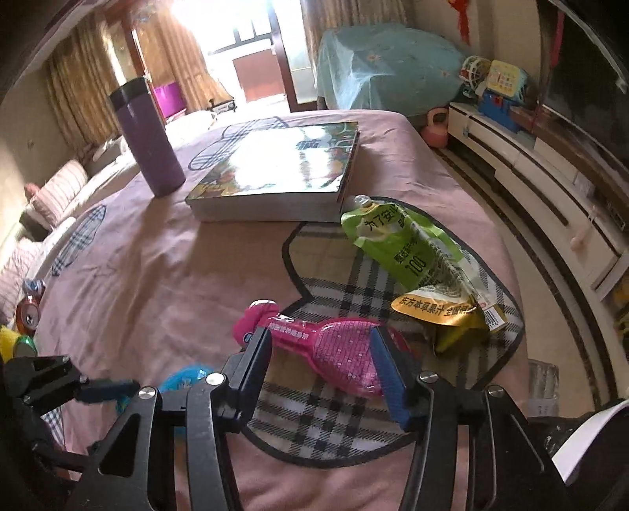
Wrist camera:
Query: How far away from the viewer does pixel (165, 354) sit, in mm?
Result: about 148 millimeters
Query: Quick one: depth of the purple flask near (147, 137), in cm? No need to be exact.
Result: about 24 centimeters
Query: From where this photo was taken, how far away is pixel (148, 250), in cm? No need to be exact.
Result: about 22 centimeters
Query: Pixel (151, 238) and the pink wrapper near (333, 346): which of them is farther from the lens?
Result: pixel (151, 238)
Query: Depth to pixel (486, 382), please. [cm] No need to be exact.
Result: about 10 centimeters
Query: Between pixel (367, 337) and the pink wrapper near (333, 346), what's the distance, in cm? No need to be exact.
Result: about 2 centimeters
